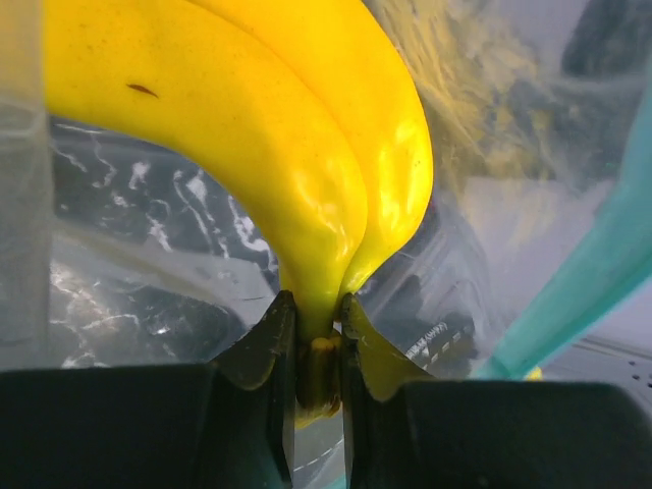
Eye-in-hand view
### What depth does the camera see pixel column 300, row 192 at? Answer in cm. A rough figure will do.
Around 11 cm

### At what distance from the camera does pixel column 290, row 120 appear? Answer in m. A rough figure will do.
Around 0.10 m

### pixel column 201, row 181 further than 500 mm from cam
No

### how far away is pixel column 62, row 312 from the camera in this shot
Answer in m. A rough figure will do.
Around 0.26 m

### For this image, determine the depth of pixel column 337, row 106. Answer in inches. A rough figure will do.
Around 4 in

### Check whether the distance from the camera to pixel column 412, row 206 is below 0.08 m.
No

